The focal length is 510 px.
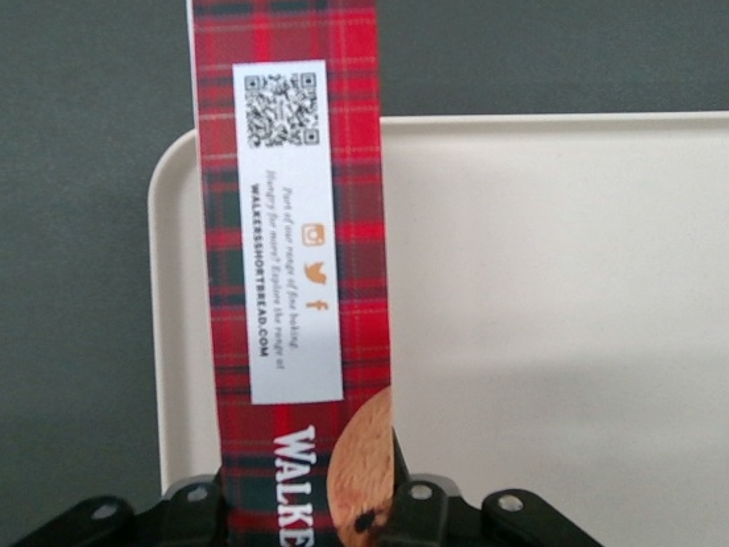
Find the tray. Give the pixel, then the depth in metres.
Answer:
(584, 286), 0.236 metres

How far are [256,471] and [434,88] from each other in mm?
185

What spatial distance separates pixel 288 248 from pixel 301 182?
0.013 metres

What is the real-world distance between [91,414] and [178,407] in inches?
1.53

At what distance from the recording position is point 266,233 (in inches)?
4.01

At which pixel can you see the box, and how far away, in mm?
(289,261), 102 mm

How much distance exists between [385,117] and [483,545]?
16.9 cm

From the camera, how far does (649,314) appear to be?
0.784ft

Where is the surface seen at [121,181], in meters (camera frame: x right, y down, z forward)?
(-0.105, -0.040, 0.218)

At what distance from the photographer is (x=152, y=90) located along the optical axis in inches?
8.64

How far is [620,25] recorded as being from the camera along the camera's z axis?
239mm

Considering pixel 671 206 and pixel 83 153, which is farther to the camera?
pixel 671 206

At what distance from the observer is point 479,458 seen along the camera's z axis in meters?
0.231

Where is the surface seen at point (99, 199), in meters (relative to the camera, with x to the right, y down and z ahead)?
(-0.115, -0.032, 0.217)

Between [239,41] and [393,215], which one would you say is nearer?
[239,41]

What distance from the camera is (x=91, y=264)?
21.7cm

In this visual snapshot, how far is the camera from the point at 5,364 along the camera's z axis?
0.213 metres

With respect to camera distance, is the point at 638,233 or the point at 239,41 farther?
the point at 638,233

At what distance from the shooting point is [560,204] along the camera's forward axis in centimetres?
23.5
